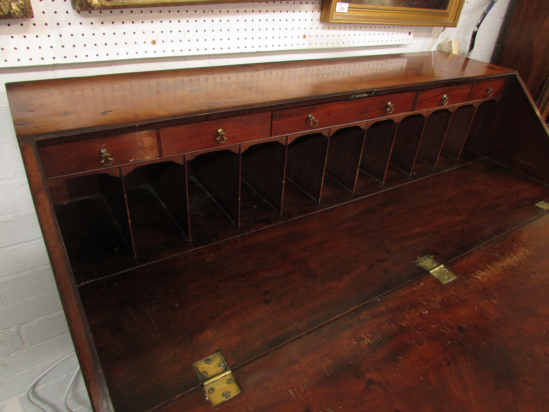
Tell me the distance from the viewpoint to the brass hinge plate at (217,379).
666 millimeters
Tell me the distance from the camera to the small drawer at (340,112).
929 millimeters
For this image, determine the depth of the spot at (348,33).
1184 millimeters
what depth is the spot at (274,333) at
732 millimeters
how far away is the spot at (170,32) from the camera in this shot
947 millimeters
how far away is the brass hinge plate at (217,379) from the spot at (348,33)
894 millimeters
